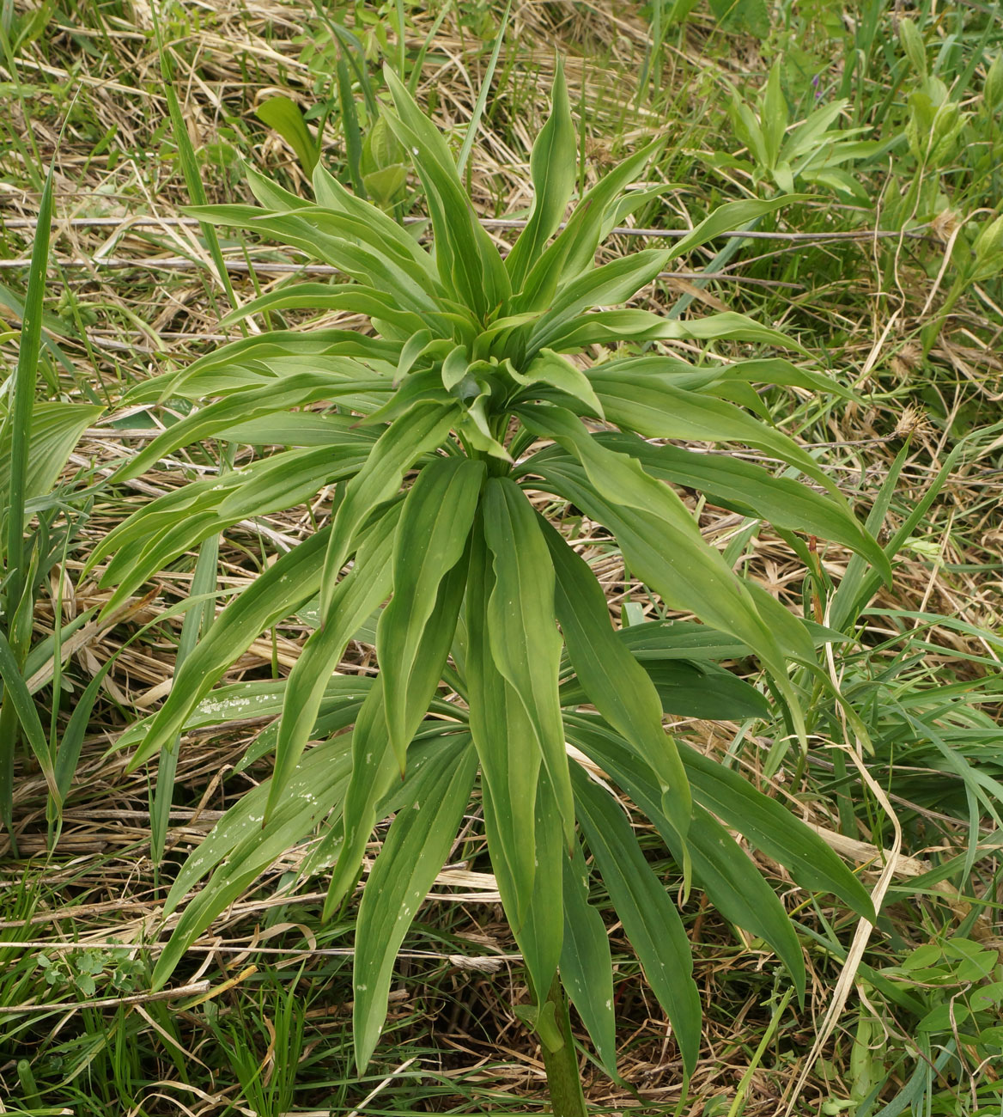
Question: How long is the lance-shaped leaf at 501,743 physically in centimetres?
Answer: 17.0 centimetres end to end.

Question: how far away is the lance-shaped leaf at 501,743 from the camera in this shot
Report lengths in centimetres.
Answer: It's 65.0 centimetres away.

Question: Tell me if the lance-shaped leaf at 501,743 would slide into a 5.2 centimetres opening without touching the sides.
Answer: Yes

